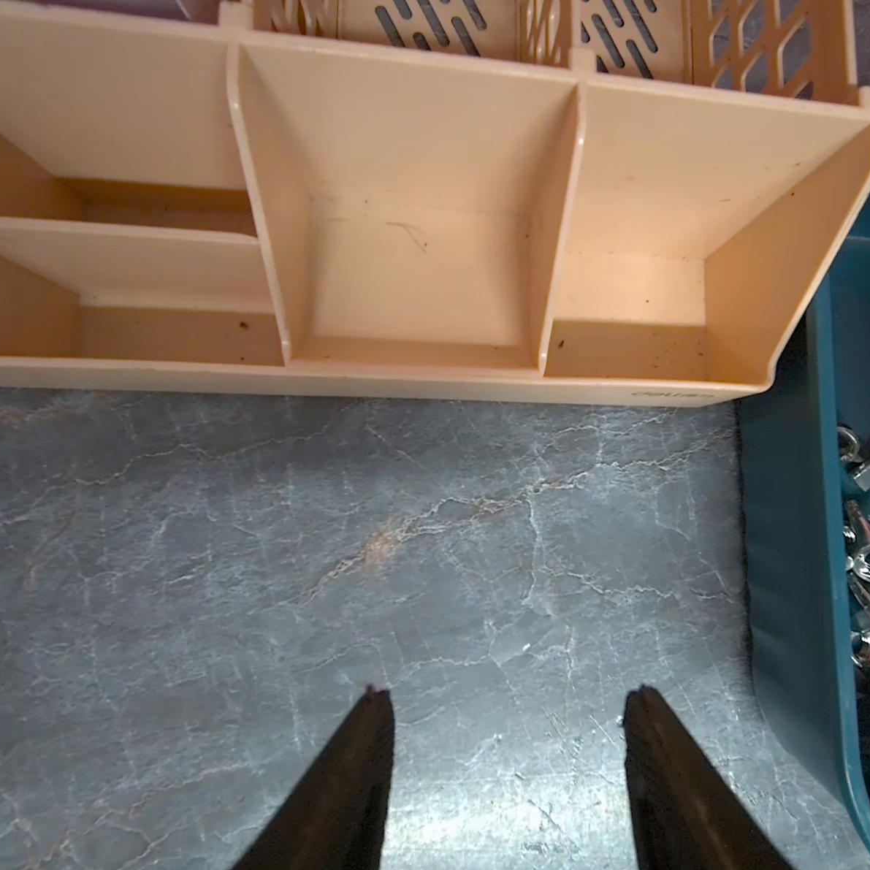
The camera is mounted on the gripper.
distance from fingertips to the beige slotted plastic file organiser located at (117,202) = 20.5 centimetres
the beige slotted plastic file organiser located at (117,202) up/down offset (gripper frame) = up 7.8 centimetres
